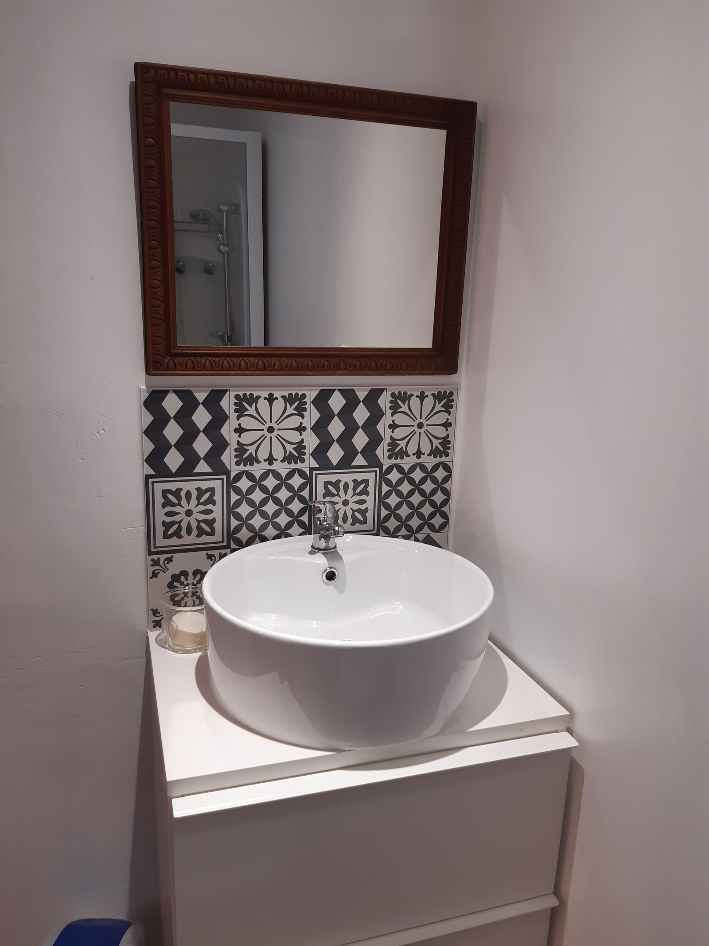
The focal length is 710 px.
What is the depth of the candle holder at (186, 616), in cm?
128.8
